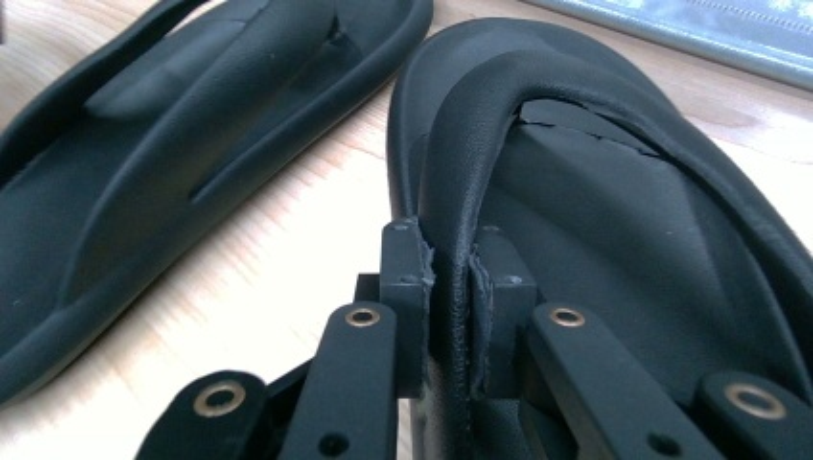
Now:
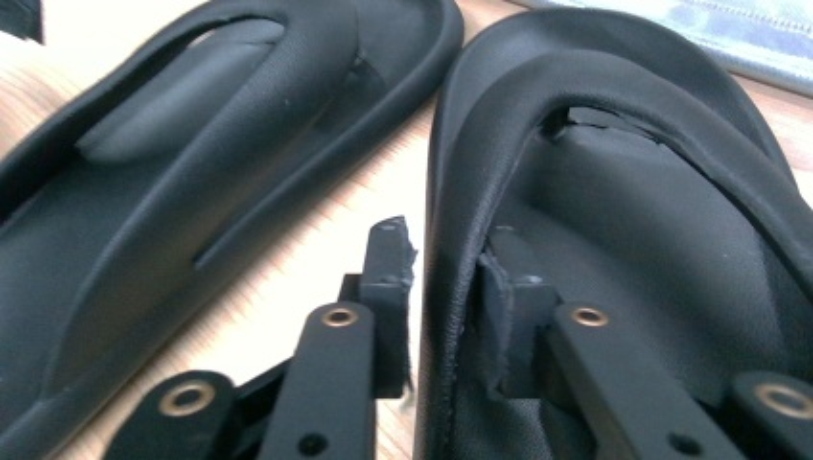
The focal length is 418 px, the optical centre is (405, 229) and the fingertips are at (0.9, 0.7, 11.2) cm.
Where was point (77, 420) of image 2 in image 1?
[86, 335]
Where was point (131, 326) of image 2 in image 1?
[135, 250]
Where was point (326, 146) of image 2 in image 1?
[309, 103]
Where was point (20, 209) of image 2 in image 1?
[33, 160]
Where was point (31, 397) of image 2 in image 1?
[48, 308]
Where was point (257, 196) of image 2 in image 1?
[247, 143]
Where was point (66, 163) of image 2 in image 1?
[76, 121]
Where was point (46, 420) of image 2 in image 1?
[60, 330]
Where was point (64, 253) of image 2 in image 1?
[73, 196]
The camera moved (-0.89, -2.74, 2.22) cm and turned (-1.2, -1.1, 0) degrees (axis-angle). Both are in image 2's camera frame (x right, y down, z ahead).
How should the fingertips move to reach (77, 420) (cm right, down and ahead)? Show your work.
Match in image 1: (86, 335)
Lens distortion: small
With the camera's turn undone = (86, 335) rotated by (1.2, 1.1, 0) degrees = (100, 324)
Disparity in y = 324 - 420 = -96 px
Pixels from centre = 324 - 229 = 95 px
Depth = (focal length * move down - pixels from centre * move ahead) / disparity = (418 * (-2.74) - 95 * 2.22) / (-96) = (-1145.32 - 210.9) / (-96) = -1356.22 / (-96) = 14.1 cm
Right of the camera ≈ -11.2 cm
Down from the camera ≈ 6.6 cm
From the fingertips = (right, down, depth) - fingertips = (-11.2, 6.6, 14.1) - (0.9, 0.7, 11.2) = (-12.1, 5.9, 2.9) cm
Between the fingers? no
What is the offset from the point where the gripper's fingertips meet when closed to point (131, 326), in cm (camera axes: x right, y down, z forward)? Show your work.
Match in image 1: (135, 250)
Lens distortion: small
With the camera's turn undone = (135, 250) rotated by (1.2, 1.1, 0) degrees = (146, 241)
Disparity in y = 241 - 326 = -85 px
Pixels from centre = 241 - 229 = 12 px
Depth = (focal length * move down - pixels from centre * move ahead) / disparity = (418 * (-2.74) - 12 * 2.22) / (-85) = (-1145.32 - 26.64) / (-85) = -1171.96 / (-85) = 13.8 cm
Right of the camera = (x - centre x) * depth / focal length = (131 - 405) * 13.8 / 418 = -9.0 cm
Down from the camera = (y - centre y) * depth / focal length = (326 - 229) * 13.8 / 418 = 3.2 cm
From the fingertips = (right, down, depth) - fingertips = (-9.0, 3.2, 13.8) - (0.9, 0.7, 11.2) = (-9.9, 2.5, 2.6) cm
Between the fingers? no
